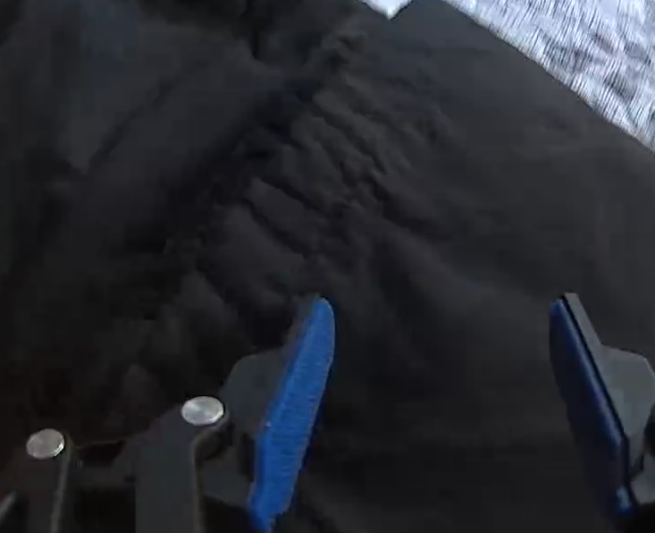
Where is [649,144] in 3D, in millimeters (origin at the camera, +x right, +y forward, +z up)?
(168, 247, 61)

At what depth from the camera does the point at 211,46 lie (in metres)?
0.21

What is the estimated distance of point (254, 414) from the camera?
0.08m

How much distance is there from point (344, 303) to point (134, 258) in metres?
0.07

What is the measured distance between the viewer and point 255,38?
0.22 meters

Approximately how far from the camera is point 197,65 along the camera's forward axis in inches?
8.15

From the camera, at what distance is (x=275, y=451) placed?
3.10 inches

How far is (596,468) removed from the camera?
0.249 feet

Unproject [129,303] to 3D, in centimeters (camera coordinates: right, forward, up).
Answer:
(-6.7, 17.7, -1.4)

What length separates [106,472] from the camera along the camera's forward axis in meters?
0.07

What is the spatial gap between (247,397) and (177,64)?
6.39 inches

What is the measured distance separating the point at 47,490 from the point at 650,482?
81mm

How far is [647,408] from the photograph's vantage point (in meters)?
0.07

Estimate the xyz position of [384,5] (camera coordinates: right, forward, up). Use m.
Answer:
(0.026, 0.262, 0.135)

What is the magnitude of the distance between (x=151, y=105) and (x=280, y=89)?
0.170 ft

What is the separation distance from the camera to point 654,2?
289mm

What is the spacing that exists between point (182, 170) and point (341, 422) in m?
0.10
